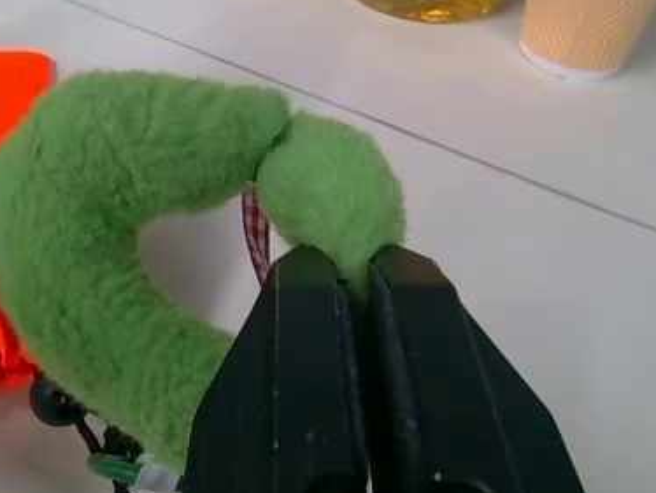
### Along the viewing direction, how far away is the spot at pixel (497, 41)? I need it in cm. Digits only.
36.7

### Give me the depth of the spot at pixel (306, 213). I need it in cm. Digits only.
9.8

### For this image, determine the depth of the spot at pixel (46, 328). I need it in cm. Digits only.
9.3

### Tell me the depth offset from the spot at pixel (107, 365) to the spot at pixel (409, 30). I need it in cm. Digits only.
27.9

### how about the spot at pixel (28, 162), is it farther than 4 cm from the camera
Yes.

### Tell me the distance from the viewpoint to the spot at pixel (414, 293). I need it in cm. Digits only.
8.1

### Between the spot at pixel (28, 162) and the spot at pixel (497, 41), what's the distance? I need it in cm. Digits only.
31.8

### If you measured straight from the spot at pixel (306, 213) to the spot at pixel (46, 328) with a ruler, what would you get? I need it in cm. Digits only.
3.9

